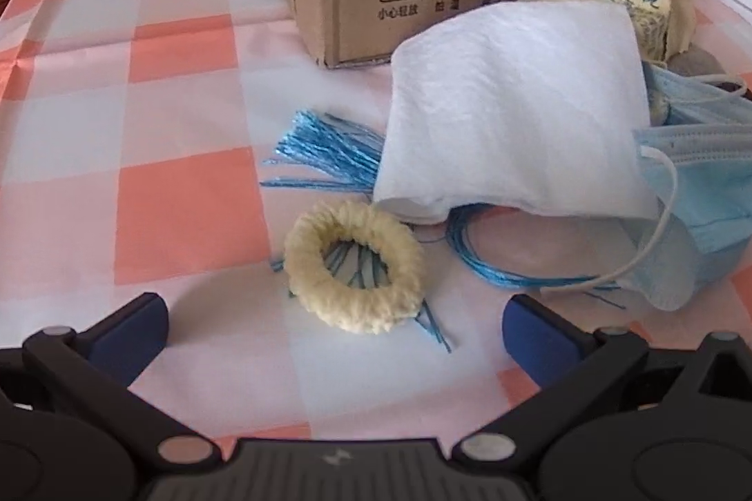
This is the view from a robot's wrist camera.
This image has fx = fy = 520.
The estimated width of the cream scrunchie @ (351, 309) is 4 centimetres.
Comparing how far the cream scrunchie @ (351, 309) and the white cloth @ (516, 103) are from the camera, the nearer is the cream scrunchie.
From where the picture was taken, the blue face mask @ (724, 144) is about 15 centimetres away.
